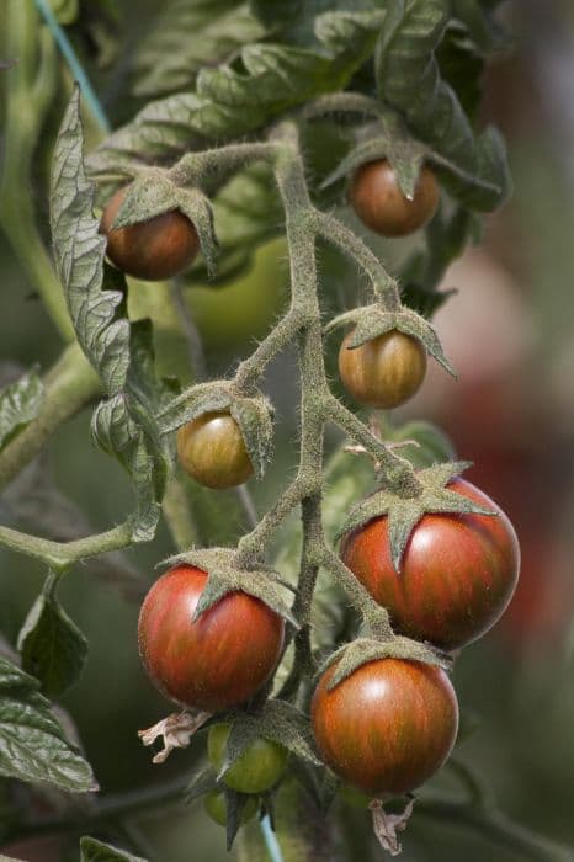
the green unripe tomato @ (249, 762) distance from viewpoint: 427 mm
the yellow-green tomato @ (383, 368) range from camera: 441 mm
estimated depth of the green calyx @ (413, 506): 425 mm
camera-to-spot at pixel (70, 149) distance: 442 mm
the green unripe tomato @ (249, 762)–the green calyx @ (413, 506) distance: 62 mm
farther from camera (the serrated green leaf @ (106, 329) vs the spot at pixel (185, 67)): the spot at pixel (185, 67)
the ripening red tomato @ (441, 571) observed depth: 418 mm
